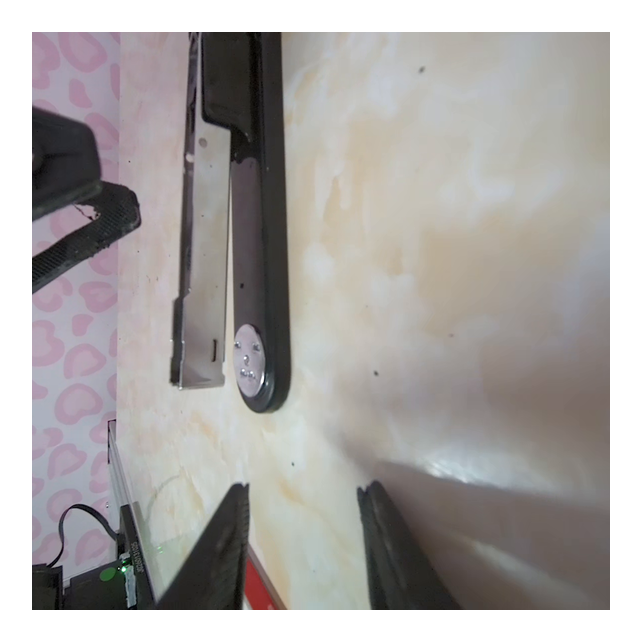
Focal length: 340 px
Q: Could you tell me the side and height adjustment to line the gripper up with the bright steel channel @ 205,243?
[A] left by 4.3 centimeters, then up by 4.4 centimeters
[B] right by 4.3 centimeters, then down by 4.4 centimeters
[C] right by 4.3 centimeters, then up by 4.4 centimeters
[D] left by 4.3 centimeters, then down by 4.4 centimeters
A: [A] left by 4.3 centimeters, then up by 4.4 centimeters
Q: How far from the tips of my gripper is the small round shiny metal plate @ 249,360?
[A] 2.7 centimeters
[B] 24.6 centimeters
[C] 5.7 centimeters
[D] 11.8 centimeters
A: [C] 5.7 centimeters
